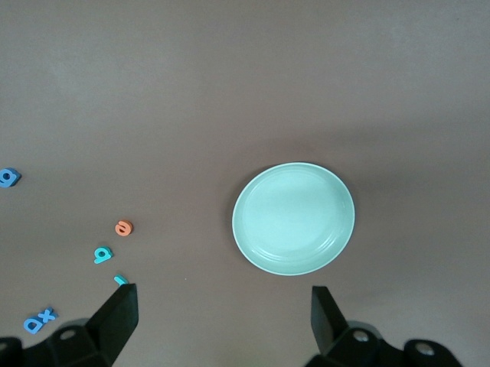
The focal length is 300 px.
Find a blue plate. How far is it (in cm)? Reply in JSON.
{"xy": [293, 221], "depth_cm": 49.9}
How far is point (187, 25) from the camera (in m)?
0.409
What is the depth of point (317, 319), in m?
0.139
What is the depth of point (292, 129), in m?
0.457
